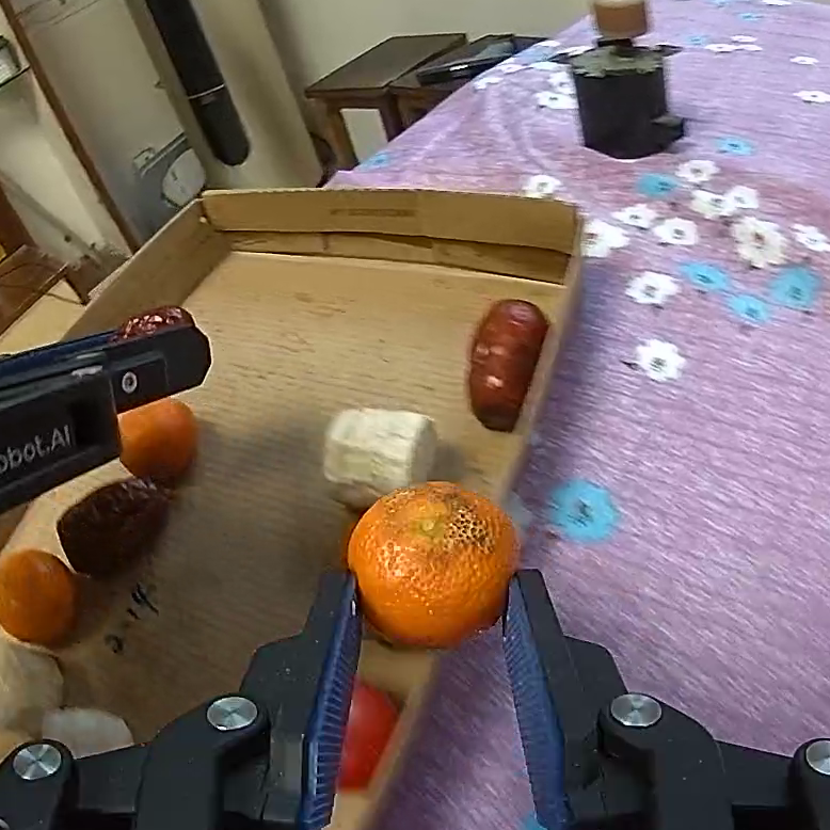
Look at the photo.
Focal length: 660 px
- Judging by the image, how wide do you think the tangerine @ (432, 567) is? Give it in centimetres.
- Around 3.0 centimetres.
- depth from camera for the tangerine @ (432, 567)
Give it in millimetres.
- Around 109 millimetres.
